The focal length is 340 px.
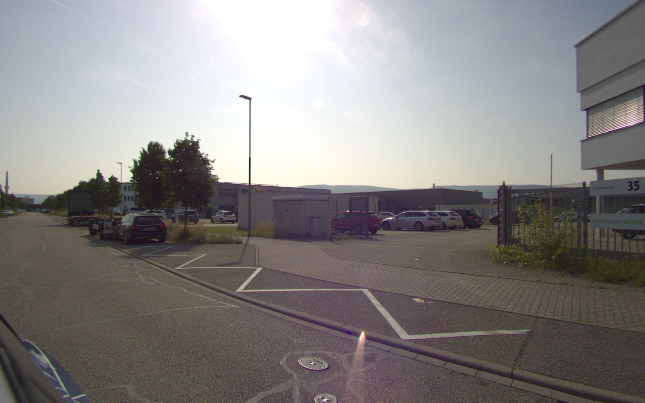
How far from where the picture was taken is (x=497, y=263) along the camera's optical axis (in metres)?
8.90

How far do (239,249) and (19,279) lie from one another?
7.19 metres

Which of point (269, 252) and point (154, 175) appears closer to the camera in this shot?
point (269, 252)

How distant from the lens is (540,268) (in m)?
8.07

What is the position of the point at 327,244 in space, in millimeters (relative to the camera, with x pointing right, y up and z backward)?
(425, -1968, -15168)

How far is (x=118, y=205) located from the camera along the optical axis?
117 ft

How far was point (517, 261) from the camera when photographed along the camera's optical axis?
886 cm

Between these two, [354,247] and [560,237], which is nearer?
[560,237]

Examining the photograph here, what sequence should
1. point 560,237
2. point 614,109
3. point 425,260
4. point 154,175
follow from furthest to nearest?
point 154,175 > point 614,109 > point 425,260 > point 560,237

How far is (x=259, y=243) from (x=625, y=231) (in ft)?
44.1

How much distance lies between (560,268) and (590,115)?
13.5m

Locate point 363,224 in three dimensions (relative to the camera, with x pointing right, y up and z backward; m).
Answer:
(2.50, -1.26, -18.11)

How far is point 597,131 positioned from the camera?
16612mm

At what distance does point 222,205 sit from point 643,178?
214 ft

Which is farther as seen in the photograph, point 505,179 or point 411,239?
point 411,239

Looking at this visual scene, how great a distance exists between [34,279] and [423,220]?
70.7 ft

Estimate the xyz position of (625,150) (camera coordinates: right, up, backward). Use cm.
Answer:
(1371, 216, -1494)

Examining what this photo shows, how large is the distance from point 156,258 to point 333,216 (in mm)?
8285

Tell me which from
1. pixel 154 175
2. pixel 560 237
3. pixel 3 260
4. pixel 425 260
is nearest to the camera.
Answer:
pixel 560 237

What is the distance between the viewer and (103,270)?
30.5 ft

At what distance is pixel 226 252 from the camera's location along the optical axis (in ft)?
43.4

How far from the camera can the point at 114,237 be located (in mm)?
18200

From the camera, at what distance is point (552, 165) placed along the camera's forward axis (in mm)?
33094
